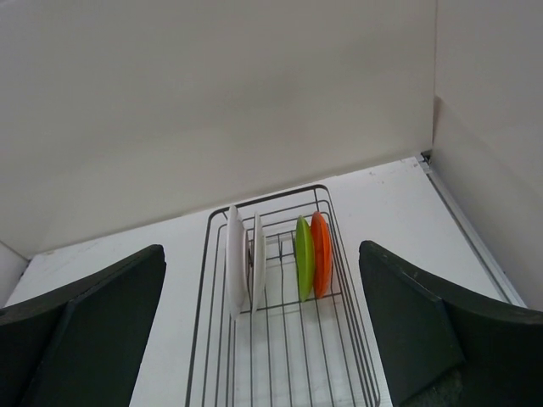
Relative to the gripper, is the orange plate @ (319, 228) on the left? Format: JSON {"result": false}
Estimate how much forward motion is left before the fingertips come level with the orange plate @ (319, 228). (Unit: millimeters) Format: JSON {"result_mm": 240}
